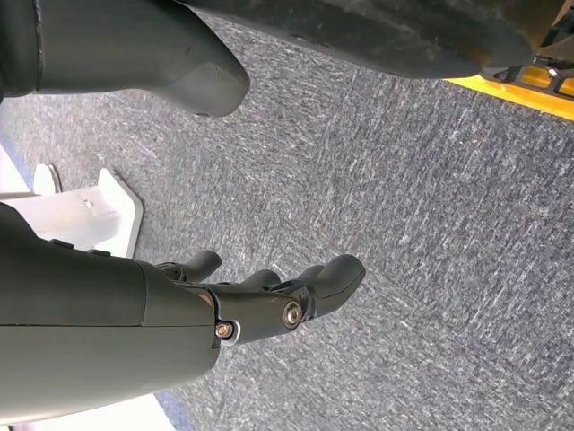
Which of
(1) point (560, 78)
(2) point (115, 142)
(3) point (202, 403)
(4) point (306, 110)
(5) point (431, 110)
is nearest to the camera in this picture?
(1) point (560, 78)

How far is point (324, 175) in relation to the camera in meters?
0.746

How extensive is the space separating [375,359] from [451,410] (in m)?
0.138

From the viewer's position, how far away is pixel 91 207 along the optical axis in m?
1.226

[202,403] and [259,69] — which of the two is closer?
[259,69]

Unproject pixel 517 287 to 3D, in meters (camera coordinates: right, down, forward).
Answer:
(0.312, 0.098, 0.544)

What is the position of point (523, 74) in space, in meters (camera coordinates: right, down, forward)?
(0.295, -0.176, 0.506)

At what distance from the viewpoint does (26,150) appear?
2.082 meters

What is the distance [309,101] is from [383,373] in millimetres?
519

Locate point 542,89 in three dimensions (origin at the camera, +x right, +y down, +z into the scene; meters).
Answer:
(0.310, -0.154, 0.495)

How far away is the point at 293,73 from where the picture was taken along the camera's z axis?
78.1 cm

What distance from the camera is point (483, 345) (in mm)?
576

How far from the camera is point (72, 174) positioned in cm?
163.4

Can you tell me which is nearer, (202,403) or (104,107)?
(202,403)

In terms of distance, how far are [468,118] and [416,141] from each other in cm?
7.9

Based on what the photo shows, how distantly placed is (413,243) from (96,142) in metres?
1.282

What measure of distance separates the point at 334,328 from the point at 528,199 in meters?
0.396

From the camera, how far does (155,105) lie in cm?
114.0

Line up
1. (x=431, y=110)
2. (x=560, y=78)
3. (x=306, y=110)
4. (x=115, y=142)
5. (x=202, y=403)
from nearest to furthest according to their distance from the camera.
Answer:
(x=560, y=78), (x=431, y=110), (x=306, y=110), (x=202, y=403), (x=115, y=142)

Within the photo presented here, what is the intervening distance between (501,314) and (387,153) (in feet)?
0.962

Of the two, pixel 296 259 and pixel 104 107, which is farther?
pixel 104 107

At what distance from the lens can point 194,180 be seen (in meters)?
1.027

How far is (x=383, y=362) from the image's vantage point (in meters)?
0.686
